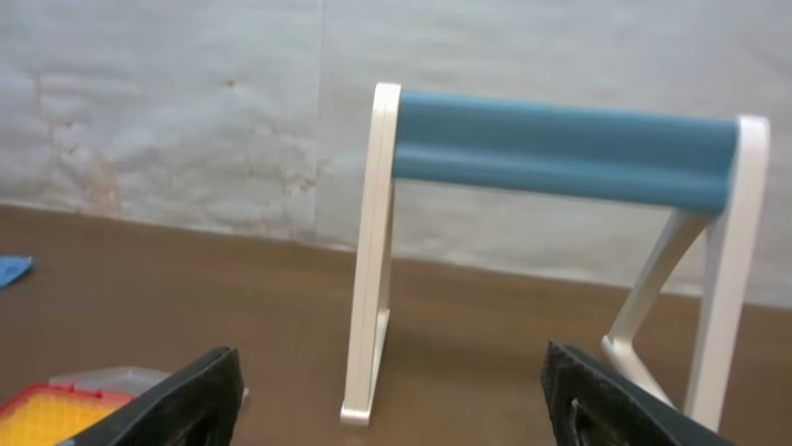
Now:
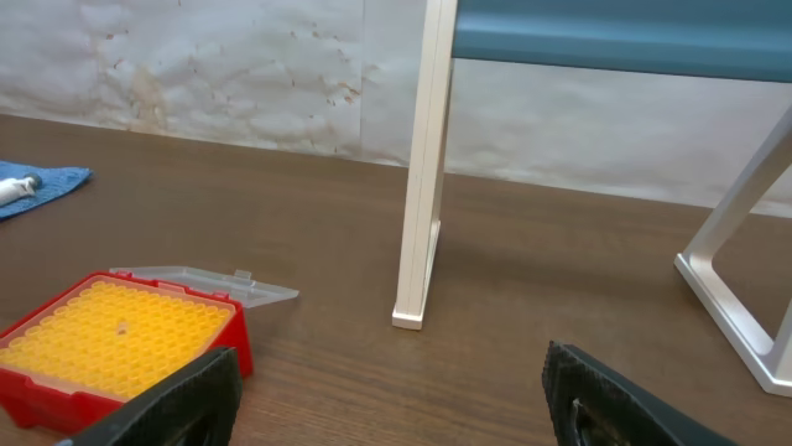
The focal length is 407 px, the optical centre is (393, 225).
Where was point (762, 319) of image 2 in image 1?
[671, 395]
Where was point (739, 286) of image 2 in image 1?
[656, 366]
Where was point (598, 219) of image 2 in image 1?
[535, 302]
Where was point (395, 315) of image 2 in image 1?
[343, 412]
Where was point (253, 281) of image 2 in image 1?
hidden
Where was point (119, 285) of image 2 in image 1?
[59, 398]
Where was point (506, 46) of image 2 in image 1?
[438, 171]
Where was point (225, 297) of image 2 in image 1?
hidden
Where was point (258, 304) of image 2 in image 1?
hidden
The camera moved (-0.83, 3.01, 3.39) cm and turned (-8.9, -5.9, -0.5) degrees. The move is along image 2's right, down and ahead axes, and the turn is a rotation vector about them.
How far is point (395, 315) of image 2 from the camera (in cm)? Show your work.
Same point in image 1: (343, 412)
Lens distortion: small
Corrected for the turn = (343, 412) rotated by (8.9, 5.9, 0.5) degrees = (386, 339)
Shift in y = 339 - 315 = 24 px
Pixels from centre = 339 - 225 = 114 px
Depth = (focal length × move down - pixels from centre × move ahead) / shift = (407 × 3.01 - 114 × 3.39) / 24 = (1225.07 - 386.46) / 24 = 838.61 / 24 = 34.9 cm
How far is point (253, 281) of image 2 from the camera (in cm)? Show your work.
Same point in image 1: hidden, so can't triangulate
Depth ≈ 38.1 cm
